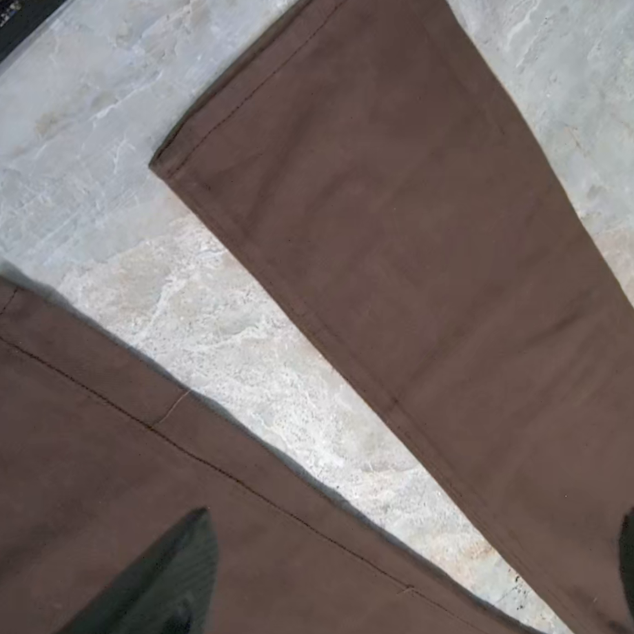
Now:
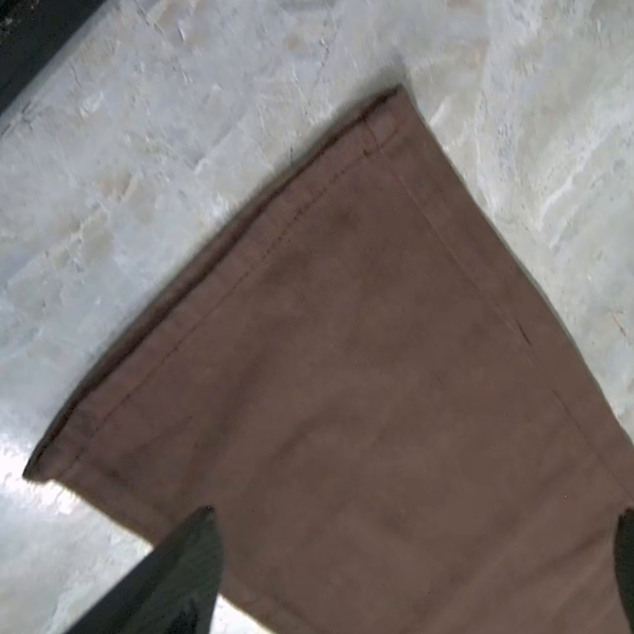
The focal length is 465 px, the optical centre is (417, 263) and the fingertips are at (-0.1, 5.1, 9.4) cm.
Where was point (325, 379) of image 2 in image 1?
[355, 141]
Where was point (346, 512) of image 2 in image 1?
[371, 254]
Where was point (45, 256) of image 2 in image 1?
[166, 18]
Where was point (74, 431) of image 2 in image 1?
[184, 139]
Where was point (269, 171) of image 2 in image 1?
out of view
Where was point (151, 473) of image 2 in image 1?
[232, 192]
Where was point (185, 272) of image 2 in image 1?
[257, 42]
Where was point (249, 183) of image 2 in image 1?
out of view
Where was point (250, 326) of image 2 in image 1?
[301, 89]
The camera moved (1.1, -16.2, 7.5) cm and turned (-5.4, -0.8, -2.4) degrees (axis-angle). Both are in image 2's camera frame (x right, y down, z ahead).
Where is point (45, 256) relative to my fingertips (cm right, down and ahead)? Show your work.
Match in image 1: (166, 18)
Lens distortion: small, but non-square pixels can throw off triangulation
Depth ≈ 18.4 cm
Right of the camera = (x - centre x) * depth / focal length = (45 - 417) * 18.4 / 465 = -14.7 cm
Down from the camera = (y - centre y) * depth / focal length = (256 - 263) * 18.4 / 465 = -0.3 cm
Offset = (right, down, depth) - fingertips = (-14.7, -0.3, 18.4) - (-0.1, 5.1, 9.4) = (-14.6, -5.4, 9.0) cm
Between the fingers? no
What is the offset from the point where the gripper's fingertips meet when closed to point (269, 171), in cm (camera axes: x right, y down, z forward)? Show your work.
Match in image 1: out of view, so can't triangulate
Depth ≈ 20.8 cm
Right of the camera ≈ -6.6 cm
Down from the camera ≈ -3.9 cm
Offset = (right, down, depth) - fingertips = (-6.6, -3.9, 20.8) - (-0.1, 5.1, 9.4) = (-6.5, -9.0, 11.4) cm
Between the fingers? no
